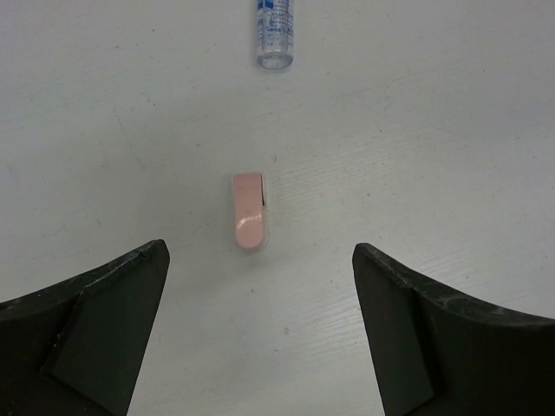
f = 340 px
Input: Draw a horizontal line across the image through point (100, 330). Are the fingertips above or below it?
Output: above
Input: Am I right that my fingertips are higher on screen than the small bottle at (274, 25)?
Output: no
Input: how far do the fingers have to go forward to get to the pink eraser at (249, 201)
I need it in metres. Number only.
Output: 0.093
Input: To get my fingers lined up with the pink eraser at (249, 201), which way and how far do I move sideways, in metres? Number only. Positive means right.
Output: -0.012
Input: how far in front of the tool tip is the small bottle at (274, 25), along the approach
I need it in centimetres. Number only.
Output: 22.5
